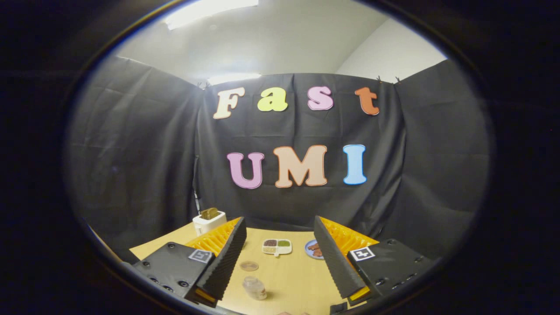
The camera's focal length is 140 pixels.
**Question:** Would you say the round coaster near (250, 265) sits under 20cm away from the camera? Yes or no?
**Answer:** No.

**Question:** Is it the point at (240, 112) or the blue plate near (313, 249) that's closer to the camera?
**Answer:** The blue plate near (313, 249).

**Question:** Camera-to-divided dish near (276, 246) range?
**Answer:** 66.5cm.

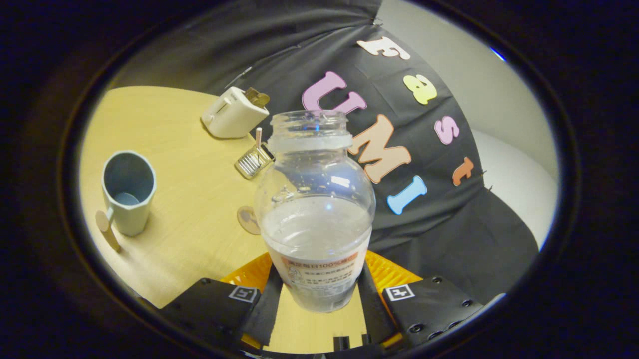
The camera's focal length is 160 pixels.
**Question:** Would you say the uncapped bottle near (315, 210) sits under 10cm away from the camera? Yes or no?
**Answer:** Yes.

**Question:** Is it the point at (300, 156) or the point at (446, 175) that's closer to the camera?
**Answer:** The point at (300, 156).

**Question:** Camera-to-point at (282, 66) range?
**Answer:** 68.0cm.

